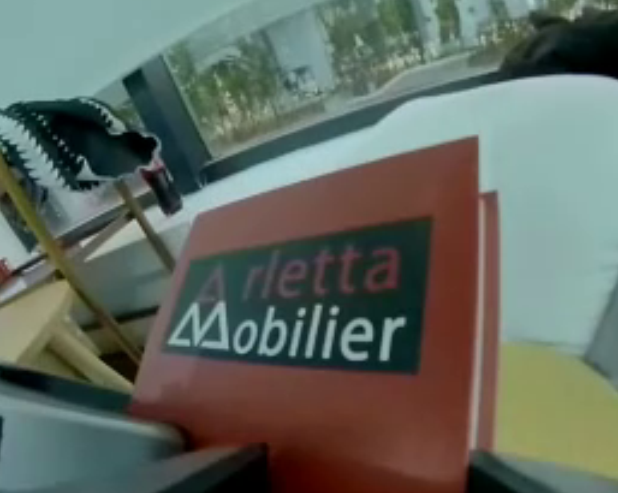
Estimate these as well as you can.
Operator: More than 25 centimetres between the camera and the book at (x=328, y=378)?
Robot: no
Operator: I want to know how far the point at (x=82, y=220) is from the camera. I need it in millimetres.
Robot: 1383 millimetres
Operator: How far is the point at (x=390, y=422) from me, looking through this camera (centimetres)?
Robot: 8.8 centimetres
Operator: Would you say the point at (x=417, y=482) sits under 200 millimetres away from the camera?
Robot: yes
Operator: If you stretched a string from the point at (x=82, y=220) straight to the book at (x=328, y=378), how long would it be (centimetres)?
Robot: 158.0 centimetres
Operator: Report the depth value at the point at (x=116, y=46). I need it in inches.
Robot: 33.3 inches
